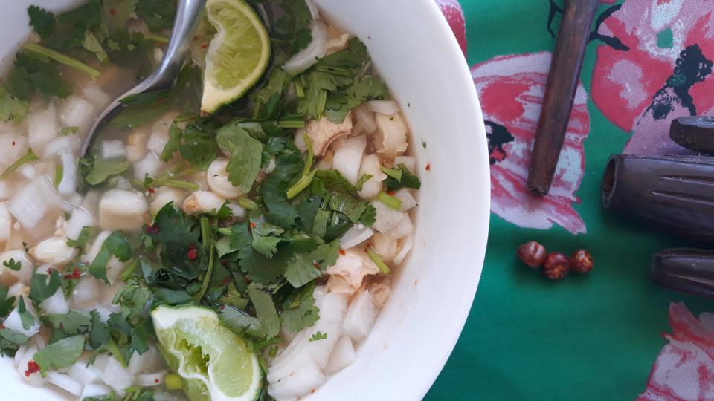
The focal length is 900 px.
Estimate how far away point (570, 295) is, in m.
0.312
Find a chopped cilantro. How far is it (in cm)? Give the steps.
Position in the image: (108, 252)
Endpoints: (94, 275), (124, 237)
Apparent size = sqrt((124 - 94)**2 + (275 - 237)**2) = 48 px
Physical size ~ 1.6 cm
Depth = focal length * physical size / apparent size = 900 * 1.6 / 48 = 30.0 cm
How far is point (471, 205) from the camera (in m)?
0.251
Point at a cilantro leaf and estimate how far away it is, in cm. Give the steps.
Position in the image: (175, 239)
Endpoints: (162, 207), (193, 278)
Apparent size = sqrt((193 - 162)**2 + (278 - 207)**2) = 77 px
Physical size ~ 2.4 cm
Depth = focal length * physical size / apparent size = 900 * 2.4 / 77 = 28.1 cm
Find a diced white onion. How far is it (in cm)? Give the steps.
Position in the image: (360, 317)
Endpoints: (355, 342), (367, 290)
Apparent size = sqrt((367 - 355)**2 + (342 - 290)**2) = 53 px
Physical size ~ 1.7 cm
Depth = focal length * physical size / apparent size = 900 * 1.7 / 53 = 28.9 cm
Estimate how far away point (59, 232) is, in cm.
29.2
